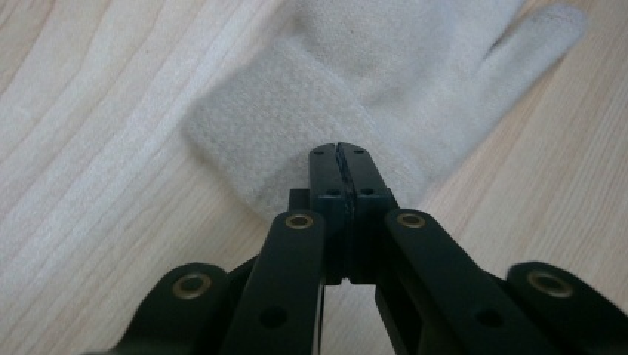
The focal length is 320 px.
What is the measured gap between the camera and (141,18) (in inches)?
4.63

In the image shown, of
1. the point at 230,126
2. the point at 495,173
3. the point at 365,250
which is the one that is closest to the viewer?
the point at 365,250

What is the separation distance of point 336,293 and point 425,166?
59 millimetres

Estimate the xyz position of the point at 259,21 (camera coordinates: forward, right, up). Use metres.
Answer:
(0.126, -0.021, 0.062)

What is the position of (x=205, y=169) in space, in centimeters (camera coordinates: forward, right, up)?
(11.3, -3.8, 0.3)

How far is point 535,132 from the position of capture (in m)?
0.142

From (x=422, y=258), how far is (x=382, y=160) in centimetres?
5.0

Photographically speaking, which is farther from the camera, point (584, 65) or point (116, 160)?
point (584, 65)

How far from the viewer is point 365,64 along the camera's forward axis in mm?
109

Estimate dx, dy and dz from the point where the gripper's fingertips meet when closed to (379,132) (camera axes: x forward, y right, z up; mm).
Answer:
(2, 13, 18)

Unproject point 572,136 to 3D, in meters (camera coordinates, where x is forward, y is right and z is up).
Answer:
(0.146, 0.118, 0.019)

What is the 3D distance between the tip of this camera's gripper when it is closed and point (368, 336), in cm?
5.6

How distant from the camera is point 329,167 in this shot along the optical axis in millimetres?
87

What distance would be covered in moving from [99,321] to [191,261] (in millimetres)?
32

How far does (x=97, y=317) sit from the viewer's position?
99 mm

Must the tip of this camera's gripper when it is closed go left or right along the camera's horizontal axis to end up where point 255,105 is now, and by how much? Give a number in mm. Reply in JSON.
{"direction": "left", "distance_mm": 29}

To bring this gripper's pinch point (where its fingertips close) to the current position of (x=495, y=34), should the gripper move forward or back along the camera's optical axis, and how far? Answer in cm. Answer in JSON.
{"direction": "forward", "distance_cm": 2.6}

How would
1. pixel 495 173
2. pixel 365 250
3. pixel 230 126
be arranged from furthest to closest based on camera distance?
pixel 495 173, pixel 230 126, pixel 365 250

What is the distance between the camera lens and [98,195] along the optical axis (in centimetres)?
10.5

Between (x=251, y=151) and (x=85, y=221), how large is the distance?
5.8 cm

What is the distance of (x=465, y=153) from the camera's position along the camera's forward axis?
132 millimetres

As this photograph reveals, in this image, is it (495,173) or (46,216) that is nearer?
(46,216)

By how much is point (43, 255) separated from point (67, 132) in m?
0.040

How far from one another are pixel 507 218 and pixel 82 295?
0.158 meters

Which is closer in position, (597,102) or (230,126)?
(230,126)

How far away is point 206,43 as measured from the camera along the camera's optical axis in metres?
0.121

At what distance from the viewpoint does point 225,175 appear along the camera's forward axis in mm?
104
